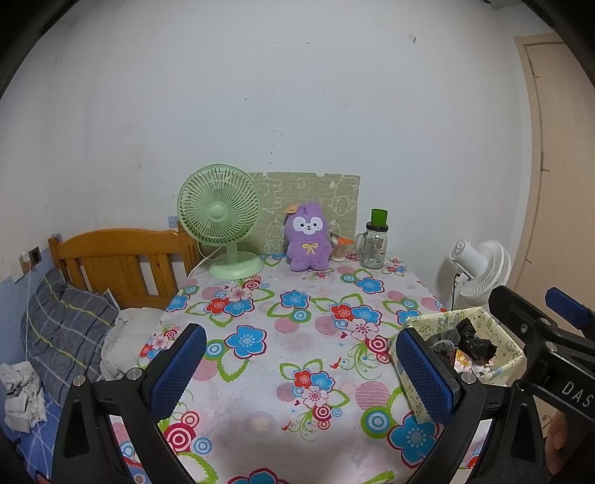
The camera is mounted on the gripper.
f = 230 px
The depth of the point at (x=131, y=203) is 691 mm.
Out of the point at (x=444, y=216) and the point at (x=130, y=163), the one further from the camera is the point at (x=444, y=216).
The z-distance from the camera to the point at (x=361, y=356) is 388 mm.
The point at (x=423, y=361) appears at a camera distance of 81 mm.
